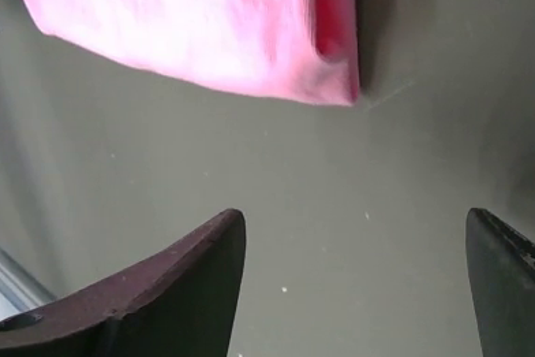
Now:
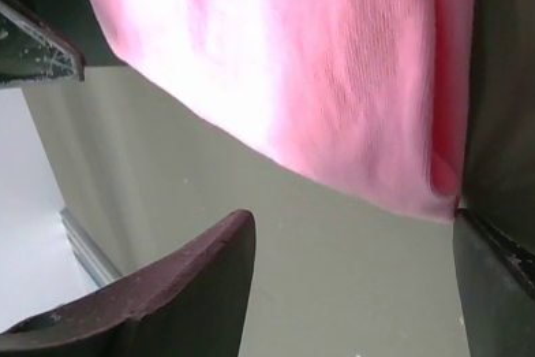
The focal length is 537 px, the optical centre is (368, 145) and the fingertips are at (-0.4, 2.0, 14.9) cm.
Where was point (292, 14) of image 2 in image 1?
out of view
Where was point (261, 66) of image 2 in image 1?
out of view
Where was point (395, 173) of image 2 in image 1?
[290, 48]
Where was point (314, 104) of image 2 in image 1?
[222, 1]
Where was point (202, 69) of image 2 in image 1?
[126, 4]
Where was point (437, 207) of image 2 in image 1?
[327, 72]
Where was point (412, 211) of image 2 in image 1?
[310, 94]
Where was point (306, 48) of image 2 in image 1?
out of view
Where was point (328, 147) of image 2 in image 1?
[236, 39]
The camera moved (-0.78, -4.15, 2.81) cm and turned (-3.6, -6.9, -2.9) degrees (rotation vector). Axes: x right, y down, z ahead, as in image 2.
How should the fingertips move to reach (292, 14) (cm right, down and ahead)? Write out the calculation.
Match in image 1: out of view, so can't triangulate
Depth ~ 12.9 cm
Right of the camera = (x - centre x) * depth / focal length = (292 - 368) * 12.9 / 537 = -1.8 cm
Down from the camera = (y - centre y) * depth / focal length = (14 - 145) * 12.9 / 537 = -3.1 cm
From the fingertips = (right, down, depth) - fingertips = (-1.8, -3.1, 12.9) - (-0.4, 2.0, 14.9) = (-1.4, -5.1, -2.0) cm
If I closed now, would that point be between the fingertips? no
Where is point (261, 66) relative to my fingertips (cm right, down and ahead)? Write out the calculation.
Match in image 1: out of view, so can't triangulate
Depth ~ 14.7 cm
Right of the camera = (x - centre x) * depth / focal length = (261 - 368) * 14.7 / 537 = -2.9 cm
Down from the camera = (y - centre y) * depth / focal length = (66 - 145) * 14.7 / 537 = -2.2 cm
From the fingertips = (right, down, depth) - fingertips = (-2.9, -2.2, 14.7) - (-0.4, 2.0, 14.9) = (-2.5, -4.2, -0.2) cm
If I closed now, would that point be between the fingertips? no
